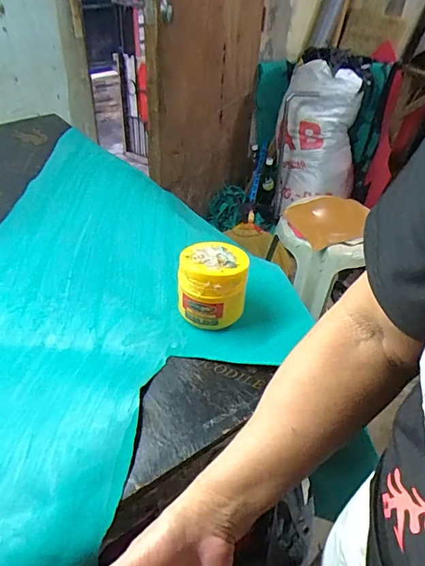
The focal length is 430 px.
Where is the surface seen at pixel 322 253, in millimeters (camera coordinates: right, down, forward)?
(273, -73, 1073)

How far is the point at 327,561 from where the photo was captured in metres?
0.578

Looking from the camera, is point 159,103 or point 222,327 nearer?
point 222,327

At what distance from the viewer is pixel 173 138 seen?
5.170 feet

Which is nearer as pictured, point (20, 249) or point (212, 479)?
point (212, 479)

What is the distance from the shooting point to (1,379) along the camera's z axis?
0.528 meters

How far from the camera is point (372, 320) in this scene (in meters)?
0.332

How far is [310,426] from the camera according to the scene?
340 millimetres

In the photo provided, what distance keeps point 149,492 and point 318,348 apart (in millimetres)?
256

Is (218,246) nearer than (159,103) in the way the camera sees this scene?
Yes

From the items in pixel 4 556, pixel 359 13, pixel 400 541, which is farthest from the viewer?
pixel 359 13

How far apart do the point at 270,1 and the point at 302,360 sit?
1580mm

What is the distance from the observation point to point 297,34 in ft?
5.740

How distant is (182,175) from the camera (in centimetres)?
176.7

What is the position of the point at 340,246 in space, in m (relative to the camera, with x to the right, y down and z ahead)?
(0.317, -0.090, 1.068)

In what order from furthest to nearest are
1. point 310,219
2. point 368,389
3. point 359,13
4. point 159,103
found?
point 359,13 → point 159,103 → point 310,219 → point 368,389

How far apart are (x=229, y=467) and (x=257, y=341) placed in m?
0.246

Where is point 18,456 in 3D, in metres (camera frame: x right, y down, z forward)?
(-0.203, 0.182, 0.453)

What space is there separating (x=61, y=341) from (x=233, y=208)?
58.00 inches

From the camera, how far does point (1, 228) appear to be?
2.567 feet

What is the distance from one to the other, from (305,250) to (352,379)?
2.573ft

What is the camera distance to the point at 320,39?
1.650m

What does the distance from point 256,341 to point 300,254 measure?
1.838 feet
